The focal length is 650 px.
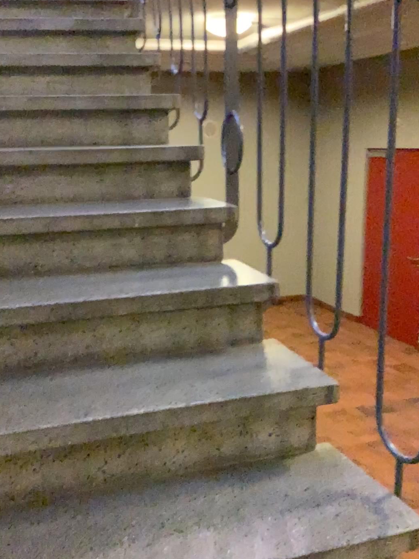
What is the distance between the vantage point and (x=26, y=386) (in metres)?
1.41

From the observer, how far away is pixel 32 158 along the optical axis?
6.58 feet

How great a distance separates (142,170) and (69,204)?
268mm

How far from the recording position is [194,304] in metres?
1.62

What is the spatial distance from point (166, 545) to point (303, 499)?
297 millimetres

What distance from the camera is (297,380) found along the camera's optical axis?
1.43 metres

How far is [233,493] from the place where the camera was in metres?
1.29

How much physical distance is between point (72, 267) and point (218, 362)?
0.54 meters

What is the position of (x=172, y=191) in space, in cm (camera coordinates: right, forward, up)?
(-12, 209, 28)

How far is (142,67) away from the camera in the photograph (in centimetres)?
248

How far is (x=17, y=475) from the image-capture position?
1.26 metres

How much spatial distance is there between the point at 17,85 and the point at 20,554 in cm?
175

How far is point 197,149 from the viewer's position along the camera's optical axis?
7.00 ft

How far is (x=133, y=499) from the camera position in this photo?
1279mm

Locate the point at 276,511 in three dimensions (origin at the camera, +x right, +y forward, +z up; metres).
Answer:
(0.13, 1.22, -0.44)

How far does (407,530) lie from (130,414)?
56 cm

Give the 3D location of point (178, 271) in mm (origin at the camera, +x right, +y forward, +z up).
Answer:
(-85, 1797, 23)
